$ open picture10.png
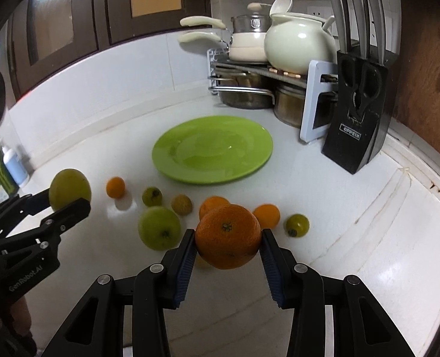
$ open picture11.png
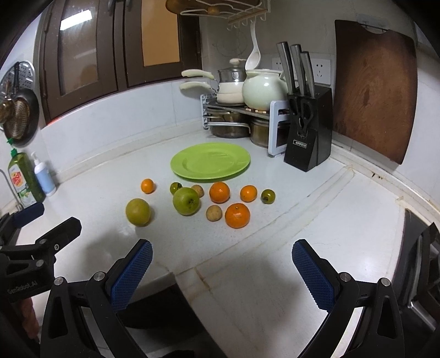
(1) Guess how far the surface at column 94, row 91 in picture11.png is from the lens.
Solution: about 45.0 centimetres
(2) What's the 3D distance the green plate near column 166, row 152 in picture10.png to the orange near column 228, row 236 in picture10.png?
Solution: about 26.4 centimetres
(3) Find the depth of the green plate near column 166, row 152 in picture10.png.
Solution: about 32.7 centimetres
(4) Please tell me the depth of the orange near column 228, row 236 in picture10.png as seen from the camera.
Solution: about 9.8 centimetres
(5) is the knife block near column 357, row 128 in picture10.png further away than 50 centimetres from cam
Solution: no
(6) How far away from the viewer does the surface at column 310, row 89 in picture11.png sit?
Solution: about 28.5 centimetres
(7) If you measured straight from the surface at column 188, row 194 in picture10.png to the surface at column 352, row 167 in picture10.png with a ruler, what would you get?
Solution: about 27.7 centimetres
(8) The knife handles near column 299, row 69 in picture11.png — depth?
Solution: about 26.9 centimetres
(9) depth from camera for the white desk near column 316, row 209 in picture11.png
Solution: about 30.2 centimetres
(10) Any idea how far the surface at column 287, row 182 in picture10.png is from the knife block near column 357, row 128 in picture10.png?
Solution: about 15.4 centimetres
